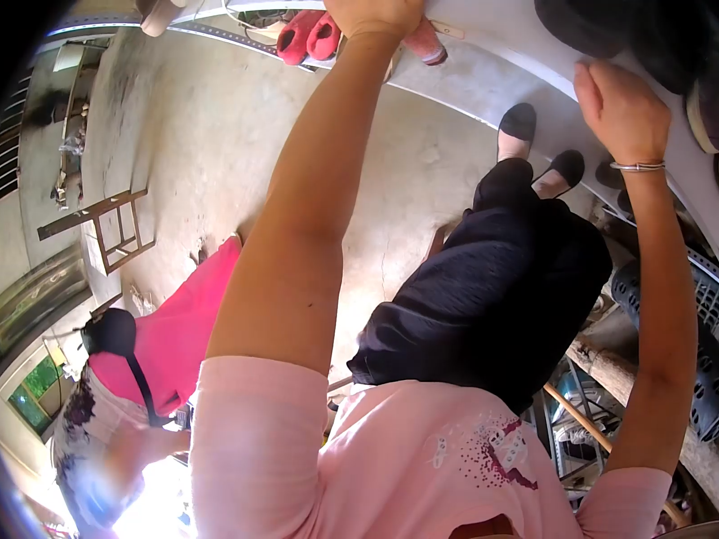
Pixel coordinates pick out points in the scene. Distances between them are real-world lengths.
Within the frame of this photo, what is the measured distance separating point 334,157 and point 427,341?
1.078 feet

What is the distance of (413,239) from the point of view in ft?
3.181

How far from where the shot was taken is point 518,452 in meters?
0.185

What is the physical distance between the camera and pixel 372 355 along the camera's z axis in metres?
0.440

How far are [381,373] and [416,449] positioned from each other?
23.7 centimetres

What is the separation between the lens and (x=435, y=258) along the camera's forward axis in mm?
398

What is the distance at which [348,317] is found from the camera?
1.222 m

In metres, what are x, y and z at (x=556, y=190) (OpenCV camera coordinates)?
(0.506, -0.219, 0.571)

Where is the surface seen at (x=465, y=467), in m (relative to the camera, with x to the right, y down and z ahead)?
(0.078, 0.154, 0.163)

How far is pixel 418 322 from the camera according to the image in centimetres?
40.7

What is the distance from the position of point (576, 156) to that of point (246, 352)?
2.474 feet

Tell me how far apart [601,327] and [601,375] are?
0.396 m

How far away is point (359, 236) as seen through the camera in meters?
1.061

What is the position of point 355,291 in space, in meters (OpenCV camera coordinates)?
(-0.018, 0.091, 1.160)

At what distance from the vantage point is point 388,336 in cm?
44.1

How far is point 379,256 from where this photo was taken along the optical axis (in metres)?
1.050

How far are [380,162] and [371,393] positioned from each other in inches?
30.31

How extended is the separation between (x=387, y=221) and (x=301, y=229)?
0.851 m
